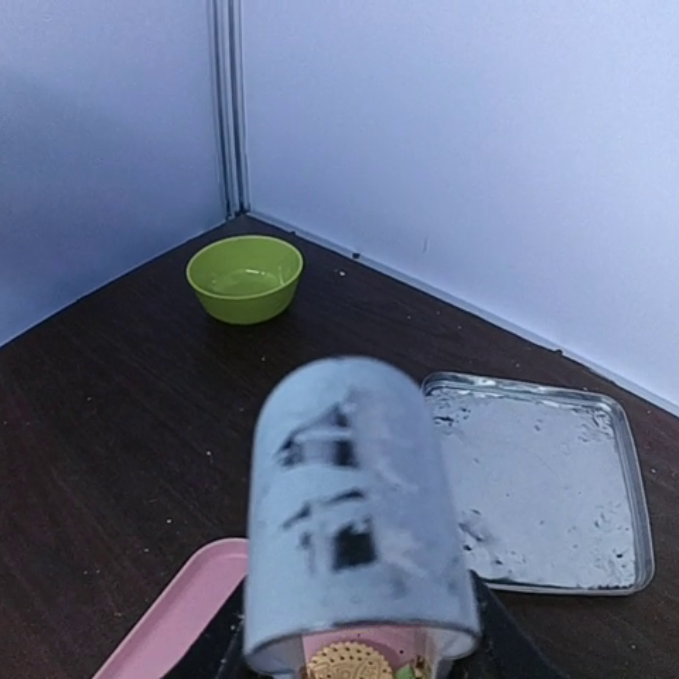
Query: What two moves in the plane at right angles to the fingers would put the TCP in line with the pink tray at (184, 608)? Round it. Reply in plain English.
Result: To aim the arm at the pink tray at (184, 608), jog it 11cm left and 17cm down.
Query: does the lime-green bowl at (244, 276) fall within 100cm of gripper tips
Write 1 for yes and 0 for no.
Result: 1
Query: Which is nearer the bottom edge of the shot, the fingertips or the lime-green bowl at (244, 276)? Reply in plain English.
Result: The fingertips are closer to the bottom edge than the lime-green bowl at (244, 276).
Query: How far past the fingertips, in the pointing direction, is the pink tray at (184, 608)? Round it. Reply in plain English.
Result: The axial distance from the jaws to the pink tray at (184, 608) is 10cm.
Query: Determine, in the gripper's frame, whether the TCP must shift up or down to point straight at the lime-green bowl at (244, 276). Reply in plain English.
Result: In the gripper's own frame, pointing straight at the lime-green bowl at (244, 276) requires the gripper to move down.
